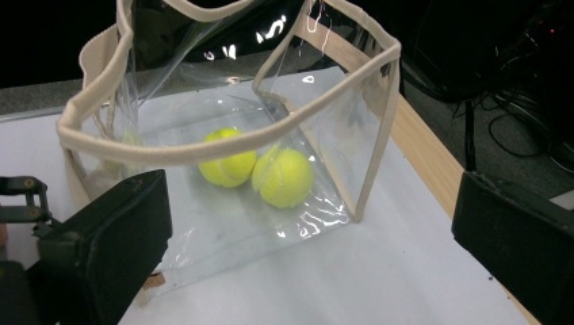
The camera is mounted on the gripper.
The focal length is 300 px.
Q: Is the tennis ball @ (282, 179) more than 10 centimetres wide, edge to edge? (yes/no)
A: No.
Q: So how far away from us is the bag in this picture in cm?
A: Around 38.4 centimetres.
Q: Can you measure the bag @ (274, 71) to the tennis ball @ (282, 179) in cm?
A: Around 16.0 centimetres.
